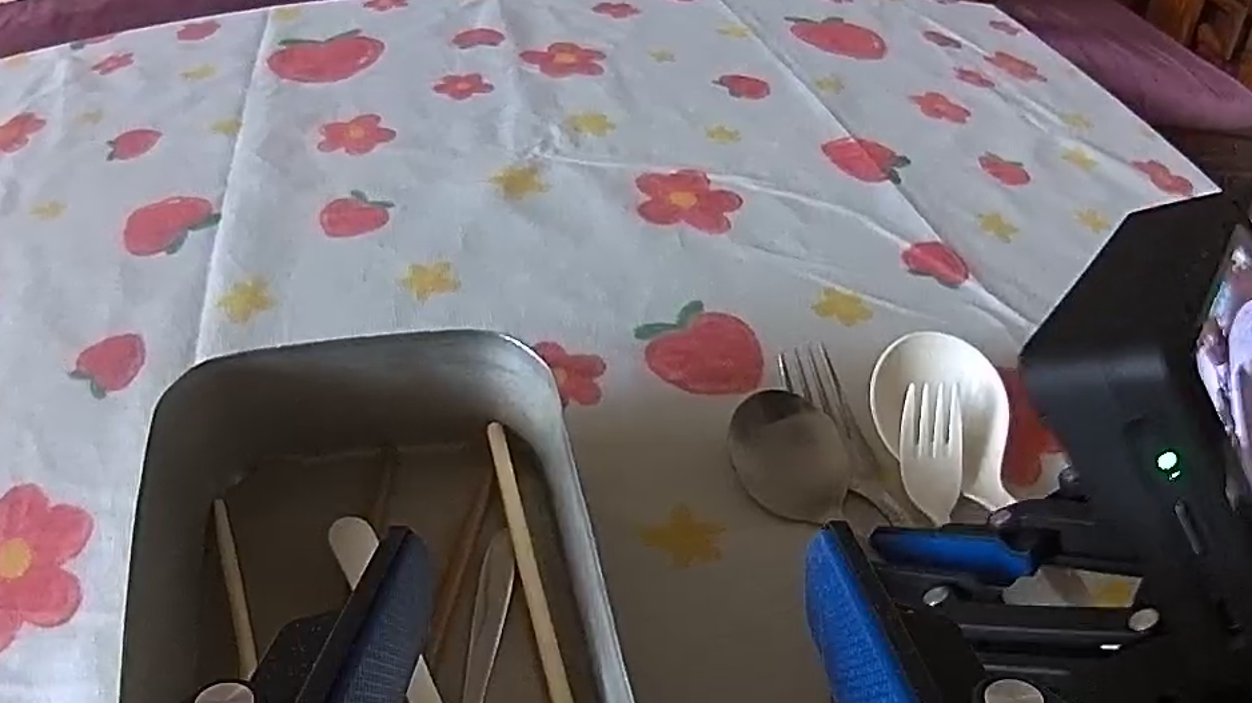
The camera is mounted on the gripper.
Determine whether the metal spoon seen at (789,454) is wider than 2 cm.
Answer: Yep.
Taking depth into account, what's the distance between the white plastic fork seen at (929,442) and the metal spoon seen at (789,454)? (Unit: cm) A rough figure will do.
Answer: 5
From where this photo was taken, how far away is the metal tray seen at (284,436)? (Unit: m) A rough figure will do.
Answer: 0.26
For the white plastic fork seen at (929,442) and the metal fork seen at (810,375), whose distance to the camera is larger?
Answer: metal fork
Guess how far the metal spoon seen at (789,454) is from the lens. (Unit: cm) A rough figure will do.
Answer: 28
